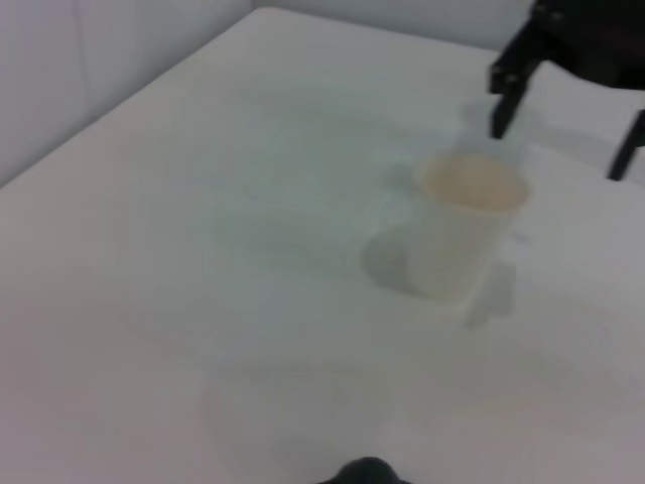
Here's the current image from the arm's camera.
<question>Is the spot at (267,246) at a shallower depth than the paper cup at (465,227)?</question>
<answer>Nope</answer>
<question>In this picture, how far from the camera is the table at (151,252)?</question>
<answer>16.6 inches</answer>
<question>From the camera's viewpoint, is the spot at (436,56) closer in than the spot at (70,373)?</question>
<answer>Nope</answer>
